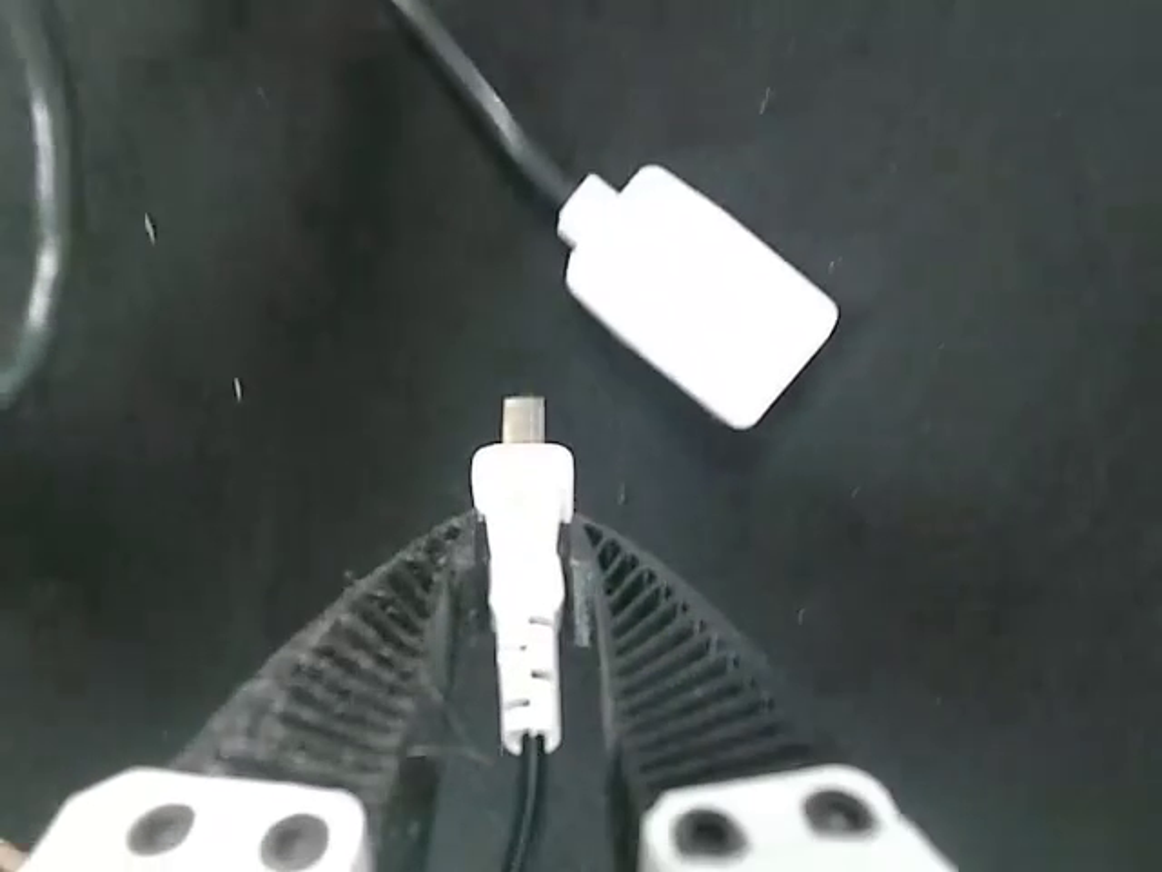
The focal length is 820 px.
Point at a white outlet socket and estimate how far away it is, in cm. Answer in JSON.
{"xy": [699, 317], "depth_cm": 15.8}
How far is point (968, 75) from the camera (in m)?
0.170
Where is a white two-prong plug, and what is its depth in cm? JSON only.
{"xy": [525, 480], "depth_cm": 12.6}
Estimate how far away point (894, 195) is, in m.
0.173
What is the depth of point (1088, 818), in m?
0.191
